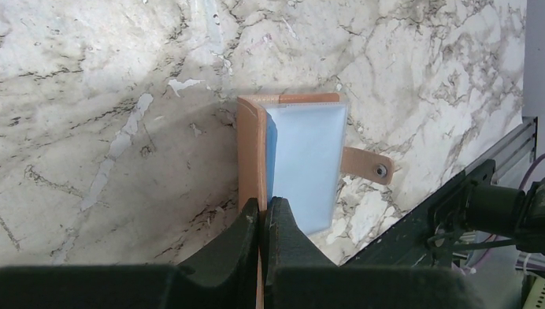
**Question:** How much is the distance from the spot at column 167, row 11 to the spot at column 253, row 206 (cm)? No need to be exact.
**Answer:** 11 centimetres

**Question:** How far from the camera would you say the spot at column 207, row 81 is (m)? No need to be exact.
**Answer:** 0.19 metres

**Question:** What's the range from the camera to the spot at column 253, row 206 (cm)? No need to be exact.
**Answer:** 13 centimetres

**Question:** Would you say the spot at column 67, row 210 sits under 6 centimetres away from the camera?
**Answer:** no

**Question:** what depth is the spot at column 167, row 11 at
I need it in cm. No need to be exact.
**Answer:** 18 centimetres

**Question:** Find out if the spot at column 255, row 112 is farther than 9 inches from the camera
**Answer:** no

